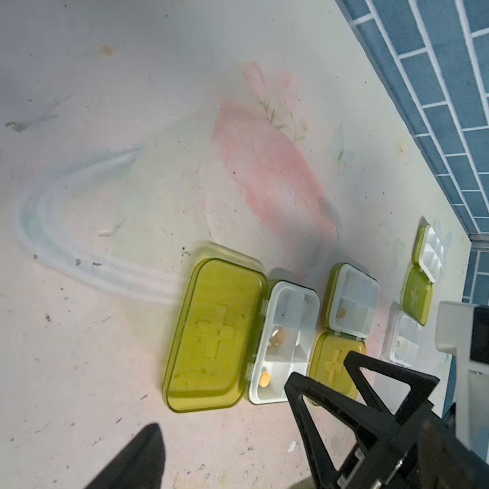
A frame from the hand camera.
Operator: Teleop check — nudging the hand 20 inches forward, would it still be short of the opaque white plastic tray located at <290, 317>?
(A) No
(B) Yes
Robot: (A) No
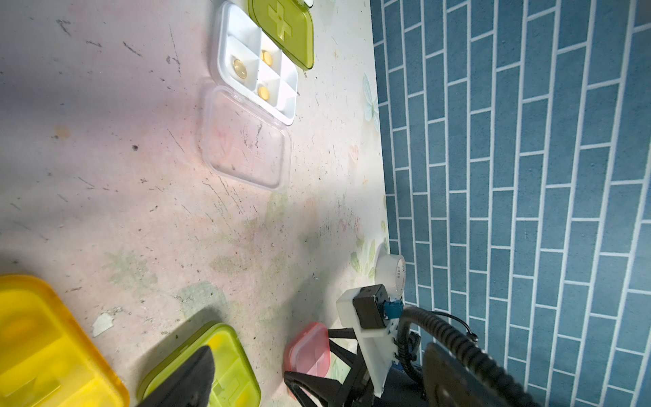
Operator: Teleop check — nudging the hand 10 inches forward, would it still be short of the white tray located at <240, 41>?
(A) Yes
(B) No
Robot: (B) No
